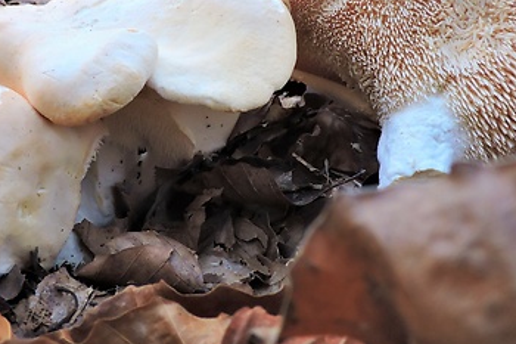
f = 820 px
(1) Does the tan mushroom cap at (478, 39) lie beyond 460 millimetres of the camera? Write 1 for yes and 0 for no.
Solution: 0
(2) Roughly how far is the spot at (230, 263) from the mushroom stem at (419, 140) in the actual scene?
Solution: 5.5 centimetres
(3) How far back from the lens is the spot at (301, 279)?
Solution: 11.6 centimetres
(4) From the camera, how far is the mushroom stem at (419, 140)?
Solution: 20.2 centimetres
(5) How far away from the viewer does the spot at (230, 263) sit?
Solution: 19.9 centimetres
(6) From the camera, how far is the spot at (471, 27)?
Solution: 19.8 centimetres
